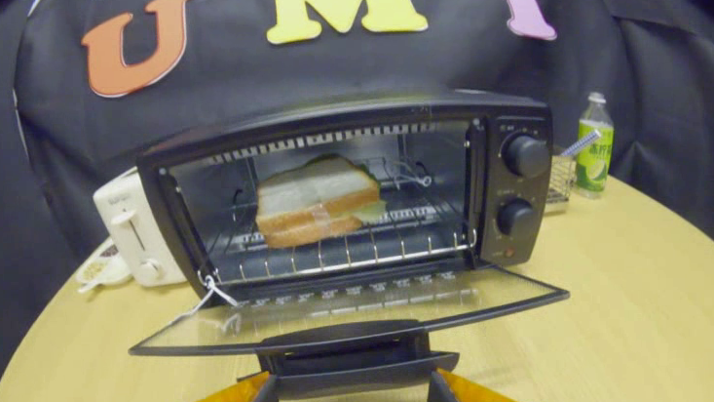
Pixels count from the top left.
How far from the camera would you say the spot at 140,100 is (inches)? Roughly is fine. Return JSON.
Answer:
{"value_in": 22}
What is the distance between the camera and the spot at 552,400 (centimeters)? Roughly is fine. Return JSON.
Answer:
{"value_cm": 14}
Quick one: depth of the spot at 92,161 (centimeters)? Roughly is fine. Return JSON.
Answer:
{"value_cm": 58}
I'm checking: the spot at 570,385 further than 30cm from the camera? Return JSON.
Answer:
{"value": false}
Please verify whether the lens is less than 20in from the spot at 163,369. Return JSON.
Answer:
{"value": true}
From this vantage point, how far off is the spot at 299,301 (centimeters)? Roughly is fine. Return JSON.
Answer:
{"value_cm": 27}
